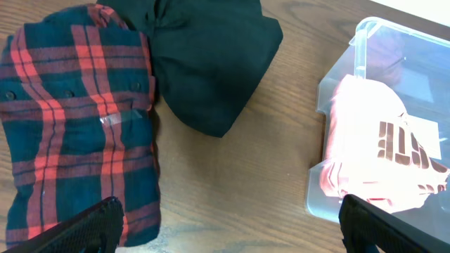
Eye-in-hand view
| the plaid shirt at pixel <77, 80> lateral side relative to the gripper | left |
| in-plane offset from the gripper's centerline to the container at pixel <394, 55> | right: 24.2 cm, up: 2.1 cm |
